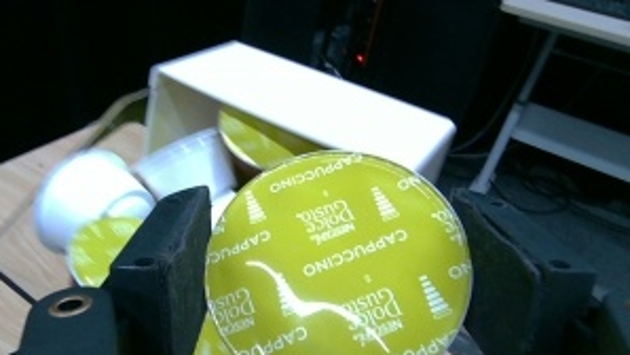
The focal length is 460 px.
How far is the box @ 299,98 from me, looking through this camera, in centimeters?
22.3cm
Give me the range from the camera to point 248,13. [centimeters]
133.0cm
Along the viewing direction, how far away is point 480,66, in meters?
1.509m
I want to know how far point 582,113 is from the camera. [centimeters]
180.3cm
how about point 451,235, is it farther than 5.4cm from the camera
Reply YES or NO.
YES
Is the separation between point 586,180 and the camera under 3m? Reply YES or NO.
YES
